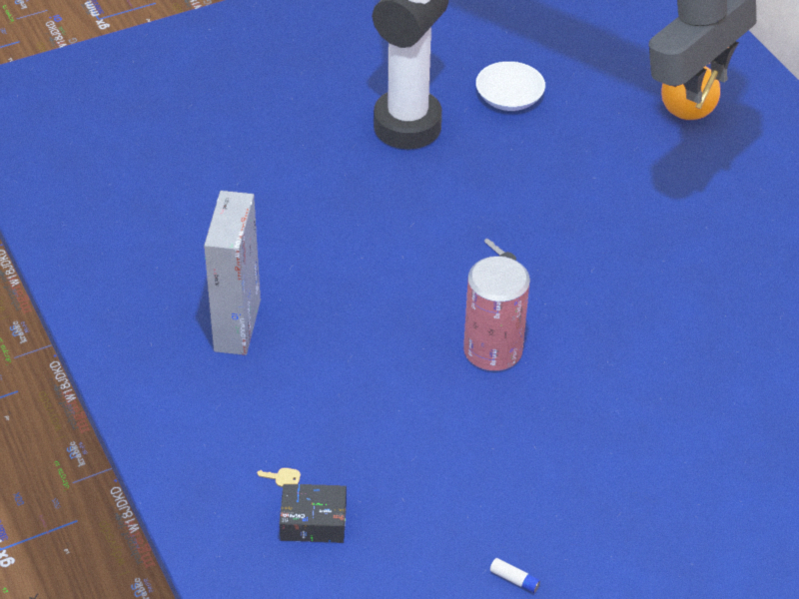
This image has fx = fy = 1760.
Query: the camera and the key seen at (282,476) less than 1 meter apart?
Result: nope
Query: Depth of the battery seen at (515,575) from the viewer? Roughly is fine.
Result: 1.8 meters
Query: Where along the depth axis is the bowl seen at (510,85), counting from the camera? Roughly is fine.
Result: 2.3 meters
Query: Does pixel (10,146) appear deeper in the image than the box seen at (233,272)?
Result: yep
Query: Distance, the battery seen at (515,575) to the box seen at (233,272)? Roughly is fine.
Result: 0.4 meters
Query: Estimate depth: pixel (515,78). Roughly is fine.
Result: 2.3 meters
